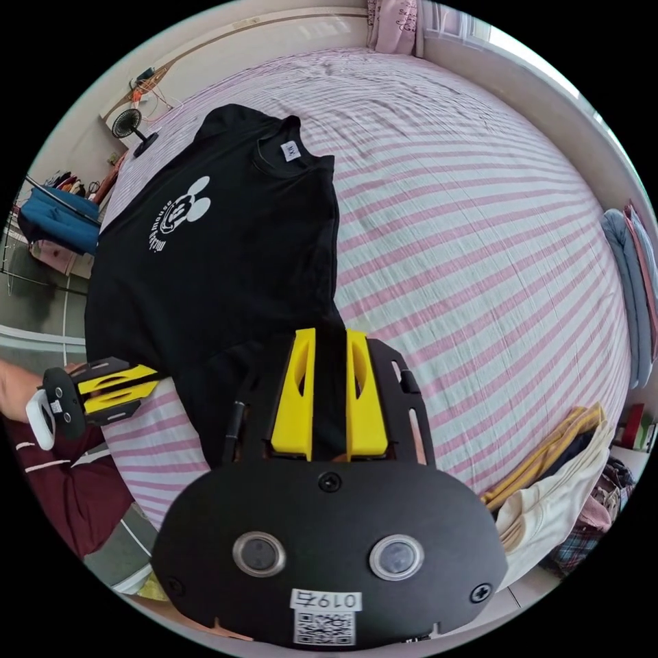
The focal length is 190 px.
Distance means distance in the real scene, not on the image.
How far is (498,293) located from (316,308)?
25.2cm

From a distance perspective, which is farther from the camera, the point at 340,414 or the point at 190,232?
the point at 190,232

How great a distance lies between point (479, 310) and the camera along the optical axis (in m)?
0.20

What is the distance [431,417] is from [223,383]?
0.27 m

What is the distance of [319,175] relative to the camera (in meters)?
0.22

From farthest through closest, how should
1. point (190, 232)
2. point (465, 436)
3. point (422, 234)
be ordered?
point (190, 232) > point (422, 234) > point (465, 436)

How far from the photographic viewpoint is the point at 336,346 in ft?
0.69

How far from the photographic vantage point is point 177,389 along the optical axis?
0.23 m

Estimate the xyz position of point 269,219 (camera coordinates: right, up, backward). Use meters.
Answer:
(-0.090, 0.165, -0.240)

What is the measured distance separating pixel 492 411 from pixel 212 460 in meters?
0.40

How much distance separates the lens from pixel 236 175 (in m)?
0.26

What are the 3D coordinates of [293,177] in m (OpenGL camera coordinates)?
(-0.059, 0.240, -0.234)

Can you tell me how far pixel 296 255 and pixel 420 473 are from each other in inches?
9.62

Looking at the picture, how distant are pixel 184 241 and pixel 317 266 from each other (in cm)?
26.4

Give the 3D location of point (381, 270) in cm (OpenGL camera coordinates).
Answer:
(6.2, 7.9, -22.6)

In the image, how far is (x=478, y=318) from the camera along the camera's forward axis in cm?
20.4

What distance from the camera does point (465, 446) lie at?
187 mm

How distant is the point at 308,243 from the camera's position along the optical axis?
0.749 feet

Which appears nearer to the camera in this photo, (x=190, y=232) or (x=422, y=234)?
(x=422, y=234)

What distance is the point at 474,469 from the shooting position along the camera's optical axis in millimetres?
180

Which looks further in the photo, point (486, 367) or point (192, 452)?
point (192, 452)

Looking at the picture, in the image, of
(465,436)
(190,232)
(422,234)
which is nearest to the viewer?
(465,436)

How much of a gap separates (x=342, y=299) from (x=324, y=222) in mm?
107
